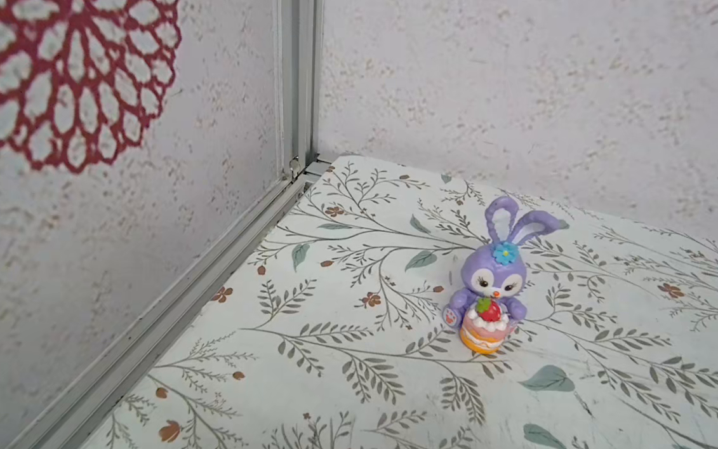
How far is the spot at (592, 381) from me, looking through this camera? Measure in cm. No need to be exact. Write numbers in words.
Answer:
twenty-five centimetres
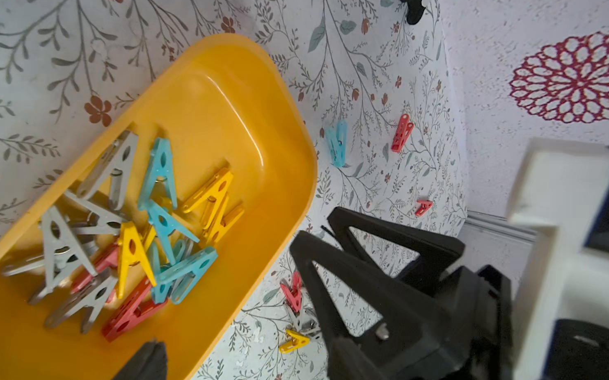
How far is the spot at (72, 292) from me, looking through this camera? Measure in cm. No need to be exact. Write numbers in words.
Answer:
seventeen centimetres
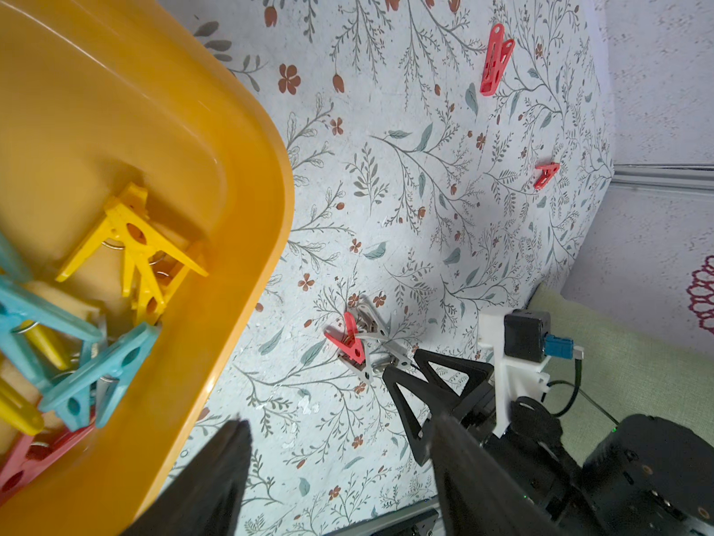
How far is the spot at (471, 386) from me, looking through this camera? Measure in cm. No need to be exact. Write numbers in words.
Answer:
thirty-one centimetres
